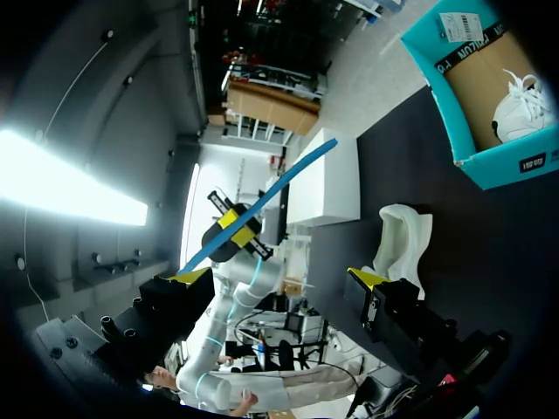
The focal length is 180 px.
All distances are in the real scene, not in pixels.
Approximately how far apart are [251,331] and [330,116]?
337.0 cm

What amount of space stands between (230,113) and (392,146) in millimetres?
4371

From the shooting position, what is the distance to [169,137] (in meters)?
4.046

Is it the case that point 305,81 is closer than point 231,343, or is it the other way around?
point 305,81

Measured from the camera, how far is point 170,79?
2591 millimetres

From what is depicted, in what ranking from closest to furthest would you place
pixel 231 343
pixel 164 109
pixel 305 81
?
pixel 305 81
pixel 164 109
pixel 231 343

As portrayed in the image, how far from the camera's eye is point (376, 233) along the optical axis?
47.7cm

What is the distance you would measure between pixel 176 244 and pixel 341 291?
494.4cm

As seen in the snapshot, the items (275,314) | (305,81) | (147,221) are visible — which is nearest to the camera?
(275,314)

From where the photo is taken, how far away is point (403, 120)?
1.259ft

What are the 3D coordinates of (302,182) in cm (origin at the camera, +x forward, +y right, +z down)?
(74.2, 8.7, -9.7)

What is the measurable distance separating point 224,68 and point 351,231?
4.680 metres

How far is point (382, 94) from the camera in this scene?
1437 mm

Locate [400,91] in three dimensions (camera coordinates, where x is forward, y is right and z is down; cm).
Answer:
(117.5, 108.2, -104.1)

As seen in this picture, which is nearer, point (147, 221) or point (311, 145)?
point (311, 145)

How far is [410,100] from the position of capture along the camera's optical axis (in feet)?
1.153

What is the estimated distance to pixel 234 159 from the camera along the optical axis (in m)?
4.963

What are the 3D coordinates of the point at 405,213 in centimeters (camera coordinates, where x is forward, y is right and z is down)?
(29.6, 23.8, 1.4)

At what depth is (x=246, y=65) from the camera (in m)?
2.510

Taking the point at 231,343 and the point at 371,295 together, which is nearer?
the point at 371,295

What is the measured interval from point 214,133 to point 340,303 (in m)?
5.405

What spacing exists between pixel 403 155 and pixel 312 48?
444.5 centimetres

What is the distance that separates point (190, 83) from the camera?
3.061 metres
